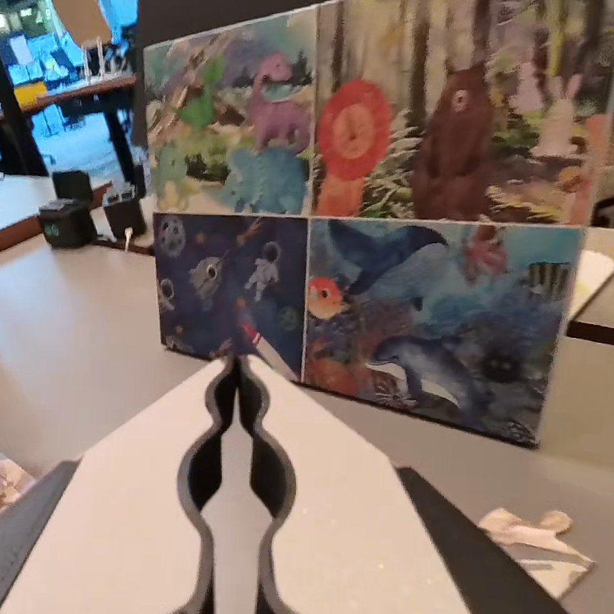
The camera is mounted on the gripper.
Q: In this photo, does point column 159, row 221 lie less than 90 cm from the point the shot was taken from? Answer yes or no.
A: yes
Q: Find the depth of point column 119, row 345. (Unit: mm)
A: 486 mm
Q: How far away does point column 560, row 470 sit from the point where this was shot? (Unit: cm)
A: 28.4 cm
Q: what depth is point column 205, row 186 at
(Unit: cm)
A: 40.9 cm
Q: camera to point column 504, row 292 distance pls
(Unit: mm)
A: 299 mm
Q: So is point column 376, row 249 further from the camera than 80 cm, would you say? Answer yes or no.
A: no
